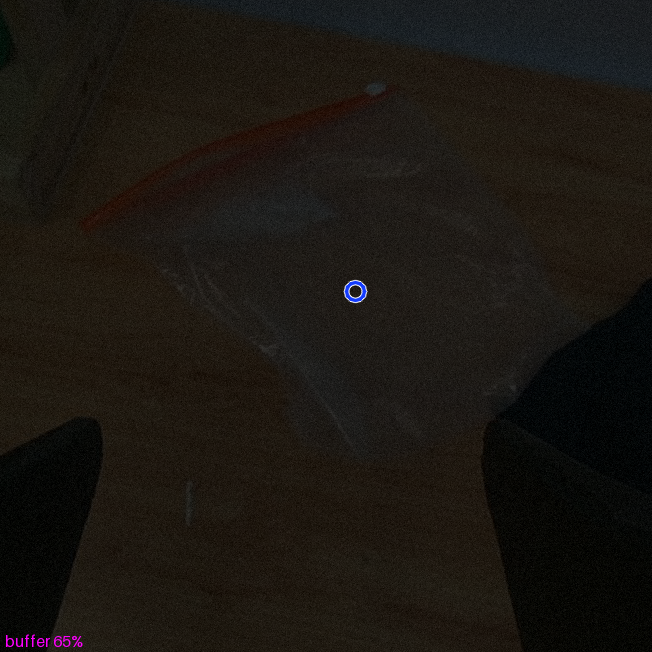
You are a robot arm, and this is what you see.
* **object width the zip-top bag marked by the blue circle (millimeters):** 266
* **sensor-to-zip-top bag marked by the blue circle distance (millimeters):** 445
